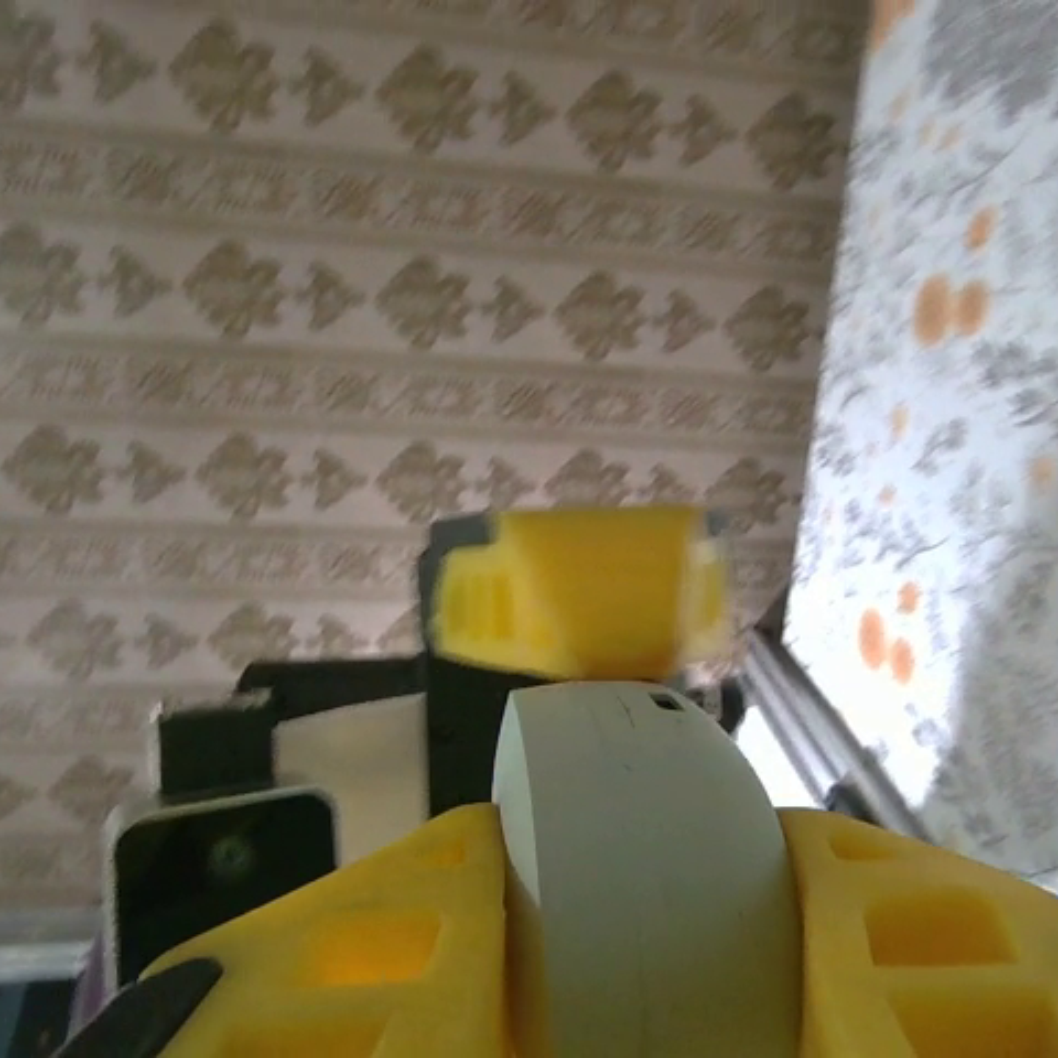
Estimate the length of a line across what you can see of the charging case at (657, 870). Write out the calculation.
Physical size ≈ 2.5 cm
Endpoints: (512, 870), (790, 870)
Size in the image = 790 - 512 = 278 px
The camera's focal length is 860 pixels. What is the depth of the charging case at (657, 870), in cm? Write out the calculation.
Distance from the camera = focal length · physical size / size in the image = 860 · 2.5 / 278 = 7.7 cm
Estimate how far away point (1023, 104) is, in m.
0.401
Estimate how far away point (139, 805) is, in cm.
16.6
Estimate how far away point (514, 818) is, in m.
0.083
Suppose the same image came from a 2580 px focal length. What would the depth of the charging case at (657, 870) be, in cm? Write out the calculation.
Distance from the camera = focal length · physical size / size in the image = 2580 · 2.5 / 278 = 23.2 cm
